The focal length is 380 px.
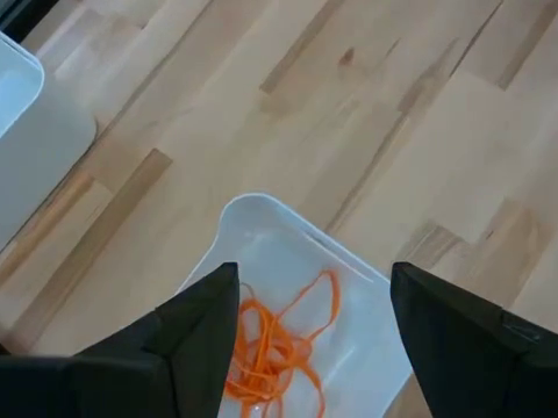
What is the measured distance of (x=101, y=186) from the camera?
0.327m

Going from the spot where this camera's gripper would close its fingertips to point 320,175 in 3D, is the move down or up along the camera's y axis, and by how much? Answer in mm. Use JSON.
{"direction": "up", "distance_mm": 47}

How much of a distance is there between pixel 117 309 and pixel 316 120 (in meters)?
0.225

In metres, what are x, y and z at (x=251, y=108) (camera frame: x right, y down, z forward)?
(-0.024, -0.088, 0.329)

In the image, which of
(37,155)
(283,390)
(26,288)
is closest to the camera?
(283,390)

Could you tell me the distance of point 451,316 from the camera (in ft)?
0.242

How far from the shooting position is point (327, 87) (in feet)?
1.068

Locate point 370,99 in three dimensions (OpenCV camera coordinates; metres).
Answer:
(0.078, -0.093, 0.319)

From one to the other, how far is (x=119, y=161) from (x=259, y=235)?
0.467 ft

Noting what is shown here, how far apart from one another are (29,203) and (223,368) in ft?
0.997

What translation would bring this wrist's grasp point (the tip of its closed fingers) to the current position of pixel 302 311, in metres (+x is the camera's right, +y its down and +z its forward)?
(0.007, 0.057, 0.174)

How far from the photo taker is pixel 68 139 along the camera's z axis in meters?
0.308

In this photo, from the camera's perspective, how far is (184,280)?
11.84 inches

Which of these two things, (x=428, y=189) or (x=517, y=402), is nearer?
(x=517, y=402)

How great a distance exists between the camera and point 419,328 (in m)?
0.088

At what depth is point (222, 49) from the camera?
1.131 feet

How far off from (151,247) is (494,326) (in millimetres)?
283

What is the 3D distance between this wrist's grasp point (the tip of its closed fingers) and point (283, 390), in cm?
19.1

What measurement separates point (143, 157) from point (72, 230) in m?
0.086

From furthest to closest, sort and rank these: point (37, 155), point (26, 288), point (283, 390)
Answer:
point (26, 288) > point (37, 155) > point (283, 390)

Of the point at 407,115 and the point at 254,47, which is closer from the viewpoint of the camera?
the point at 407,115

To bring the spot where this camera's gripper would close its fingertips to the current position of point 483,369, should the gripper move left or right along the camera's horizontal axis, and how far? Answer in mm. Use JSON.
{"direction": "right", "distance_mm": 25}

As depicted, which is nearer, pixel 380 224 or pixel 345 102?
pixel 380 224

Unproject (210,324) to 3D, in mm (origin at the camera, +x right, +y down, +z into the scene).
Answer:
(-14, 24, 78)

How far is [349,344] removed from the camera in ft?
0.905

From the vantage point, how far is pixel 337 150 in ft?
1.024

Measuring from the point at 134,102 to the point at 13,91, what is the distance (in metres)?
0.121
